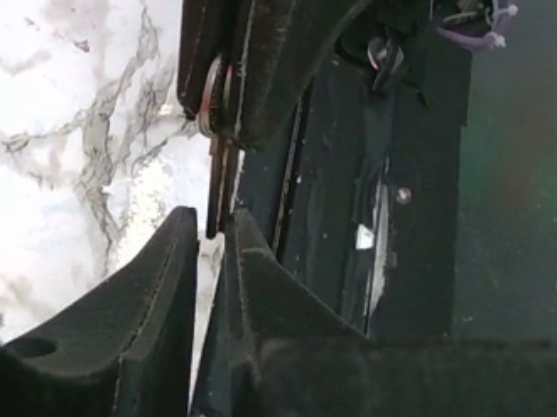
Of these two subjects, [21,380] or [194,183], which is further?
[194,183]

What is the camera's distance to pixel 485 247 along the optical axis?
462 millimetres

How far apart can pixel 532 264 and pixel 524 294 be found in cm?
2.5

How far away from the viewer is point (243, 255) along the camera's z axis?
0.114 m

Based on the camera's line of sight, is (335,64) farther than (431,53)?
No

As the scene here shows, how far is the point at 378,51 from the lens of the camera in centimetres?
45.0

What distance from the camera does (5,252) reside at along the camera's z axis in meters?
0.314

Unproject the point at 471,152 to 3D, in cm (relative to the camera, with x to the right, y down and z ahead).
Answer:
(13.7, -4.0, 47.8)

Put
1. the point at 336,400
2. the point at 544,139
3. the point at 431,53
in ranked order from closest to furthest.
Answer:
the point at 336,400, the point at 431,53, the point at 544,139

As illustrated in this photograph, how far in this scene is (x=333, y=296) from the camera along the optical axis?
39.7 centimetres

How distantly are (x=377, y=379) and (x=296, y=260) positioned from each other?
1.173 ft

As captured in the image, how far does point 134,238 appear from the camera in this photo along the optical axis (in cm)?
34.6

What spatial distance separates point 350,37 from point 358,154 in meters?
0.080

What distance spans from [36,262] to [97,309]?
24.8cm

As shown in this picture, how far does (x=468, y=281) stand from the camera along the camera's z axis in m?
0.447

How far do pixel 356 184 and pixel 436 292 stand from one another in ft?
0.279

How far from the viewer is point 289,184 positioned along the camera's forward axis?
0.403 metres

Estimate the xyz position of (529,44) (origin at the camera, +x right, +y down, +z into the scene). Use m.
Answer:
(0.204, -0.134, 0.539)

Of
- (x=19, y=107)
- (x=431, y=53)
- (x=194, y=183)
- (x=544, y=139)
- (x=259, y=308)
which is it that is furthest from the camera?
(x=544, y=139)

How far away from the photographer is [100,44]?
1.184ft

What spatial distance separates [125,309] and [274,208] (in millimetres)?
306

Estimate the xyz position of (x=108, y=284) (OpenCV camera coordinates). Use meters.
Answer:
(-0.026, 0.011, 0.101)

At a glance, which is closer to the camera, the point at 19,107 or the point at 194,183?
the point at 19,107
